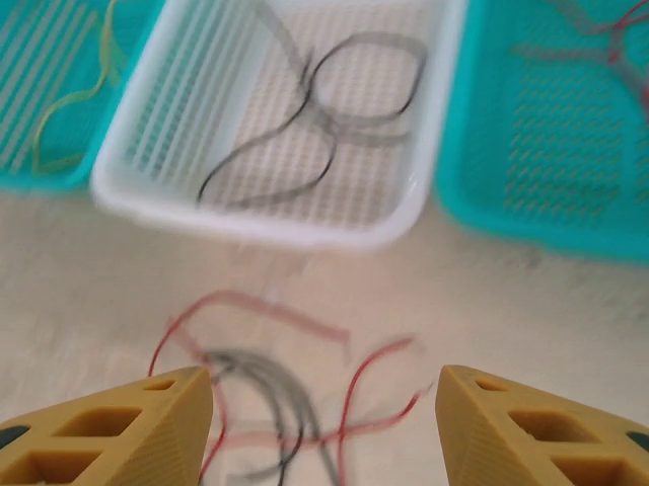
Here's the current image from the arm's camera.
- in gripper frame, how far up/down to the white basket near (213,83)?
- Move 3.3 cm up.
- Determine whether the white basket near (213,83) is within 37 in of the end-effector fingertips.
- yep
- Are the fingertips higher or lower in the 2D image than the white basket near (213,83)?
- The fingertips are lower in the 2D image.
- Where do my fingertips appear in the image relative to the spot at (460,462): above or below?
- In the image, the fingertips are above the spot at (460,462).
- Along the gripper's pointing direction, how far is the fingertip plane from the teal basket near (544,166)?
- That'd be 24.9 cm.
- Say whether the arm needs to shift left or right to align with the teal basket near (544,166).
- The teal basket near (544,166)? right.
